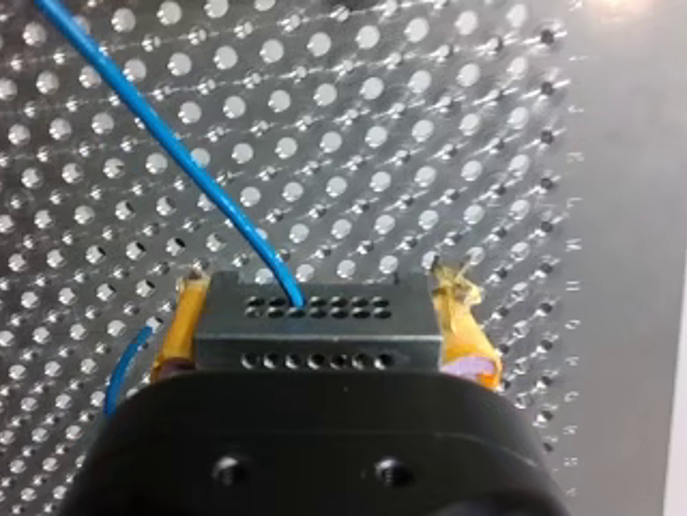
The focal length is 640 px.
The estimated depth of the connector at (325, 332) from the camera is 108mm.
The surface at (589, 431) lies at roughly 362mm from the camera.
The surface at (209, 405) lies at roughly 84mm from the camera.
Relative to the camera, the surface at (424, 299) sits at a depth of 116mm.
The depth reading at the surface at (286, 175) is 320mm.
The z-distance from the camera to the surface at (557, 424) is 362mm.
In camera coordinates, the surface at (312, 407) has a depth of 84mm.
